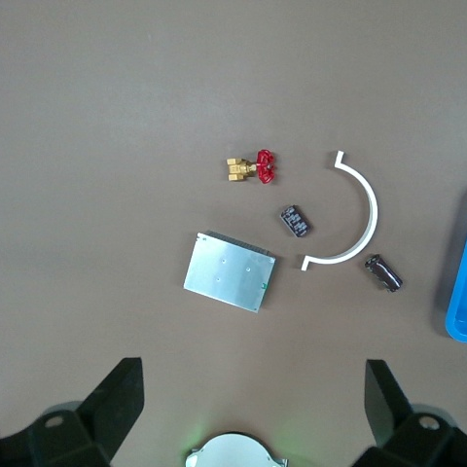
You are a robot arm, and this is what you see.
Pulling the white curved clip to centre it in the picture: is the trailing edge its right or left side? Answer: right
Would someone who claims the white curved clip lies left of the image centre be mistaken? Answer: yes
